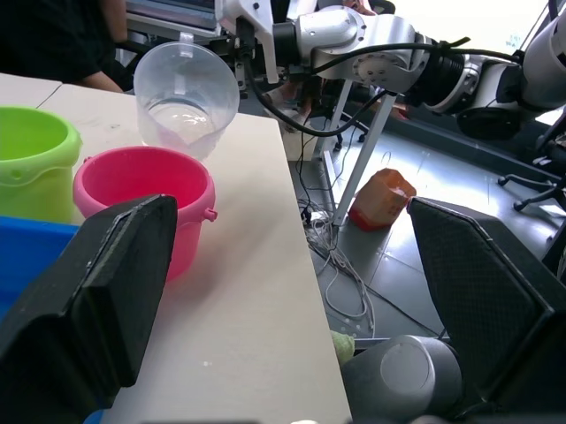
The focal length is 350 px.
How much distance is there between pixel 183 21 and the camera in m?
1.003

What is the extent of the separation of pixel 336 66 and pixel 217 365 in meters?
0.287

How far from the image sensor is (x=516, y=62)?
12.80 inches

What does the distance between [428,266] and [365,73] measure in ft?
0.983

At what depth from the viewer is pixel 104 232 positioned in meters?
0.067

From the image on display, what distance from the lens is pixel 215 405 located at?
21.6 cm

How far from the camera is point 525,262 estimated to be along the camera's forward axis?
0.206 feet

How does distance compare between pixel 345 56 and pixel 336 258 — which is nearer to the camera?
pixel 345 56

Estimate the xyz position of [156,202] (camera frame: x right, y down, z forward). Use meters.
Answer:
(-0.031, -0.002, 0.084)

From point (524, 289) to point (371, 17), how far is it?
338mm

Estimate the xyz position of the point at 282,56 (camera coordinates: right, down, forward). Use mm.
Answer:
(1, -148, 330)

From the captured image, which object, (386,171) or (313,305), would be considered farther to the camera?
(386,171)

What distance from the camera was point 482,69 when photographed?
0.340 m

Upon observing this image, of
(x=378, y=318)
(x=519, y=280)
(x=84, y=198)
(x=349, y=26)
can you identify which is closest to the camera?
(x=519, y=280)

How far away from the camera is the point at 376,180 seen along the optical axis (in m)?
1.224

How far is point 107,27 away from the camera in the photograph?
3.113 ft

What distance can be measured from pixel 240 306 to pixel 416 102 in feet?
0.921

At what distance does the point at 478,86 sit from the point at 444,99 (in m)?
0.033

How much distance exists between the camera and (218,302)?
11.35 inches

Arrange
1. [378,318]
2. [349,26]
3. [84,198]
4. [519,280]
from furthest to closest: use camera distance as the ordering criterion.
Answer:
[378,318] > [349,26] > [84,198] > [519,280]

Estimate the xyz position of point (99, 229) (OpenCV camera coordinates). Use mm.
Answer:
(-36, 3, 68)

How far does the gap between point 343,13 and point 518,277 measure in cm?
32.4
